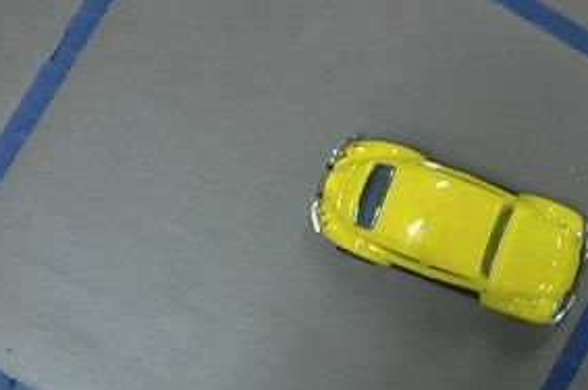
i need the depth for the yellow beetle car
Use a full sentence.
The camera sees the yellow beetle car at a depth of 36.3 cm.
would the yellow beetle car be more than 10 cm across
No.
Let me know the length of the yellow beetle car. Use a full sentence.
The physical length of the yellow beetle car comes to roughly 10.6 cm.
